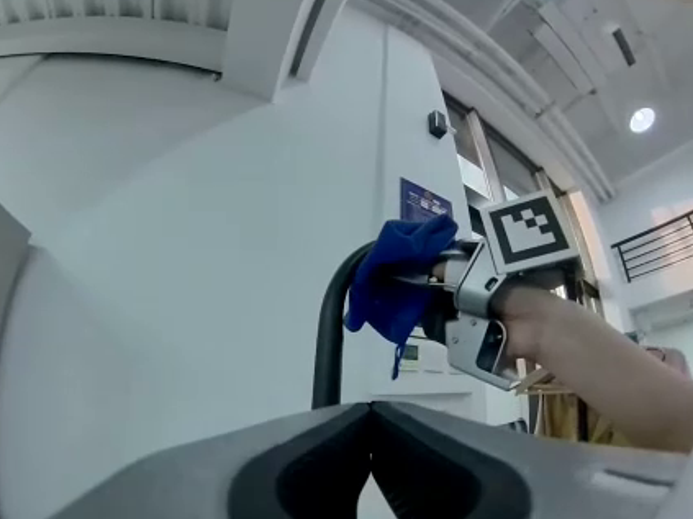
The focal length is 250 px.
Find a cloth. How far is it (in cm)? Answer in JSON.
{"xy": [392, 305], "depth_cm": 25.3}
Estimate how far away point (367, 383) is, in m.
0.701
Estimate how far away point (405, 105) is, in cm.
126.4
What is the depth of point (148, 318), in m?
0.481
